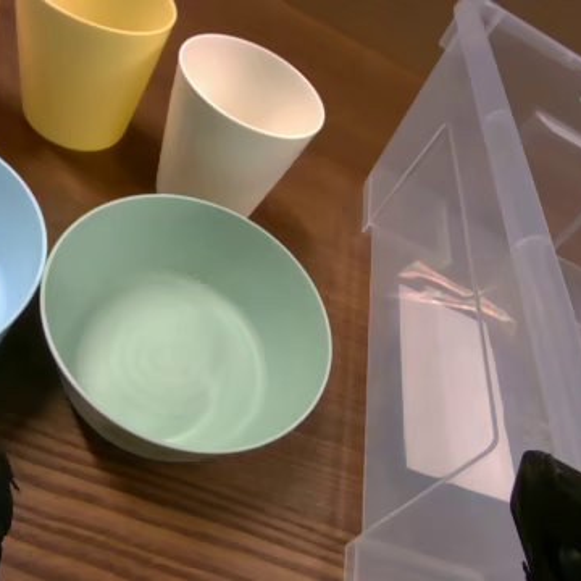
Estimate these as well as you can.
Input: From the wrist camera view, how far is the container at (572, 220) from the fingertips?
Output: ~41.2 cm.
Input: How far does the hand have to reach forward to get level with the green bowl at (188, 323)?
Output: ~14.9 cm.
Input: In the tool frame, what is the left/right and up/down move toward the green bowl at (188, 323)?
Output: Left: 3.8 cm and down: 5.3 cm.
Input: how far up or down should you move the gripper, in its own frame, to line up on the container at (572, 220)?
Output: Down: 5.9 cm.
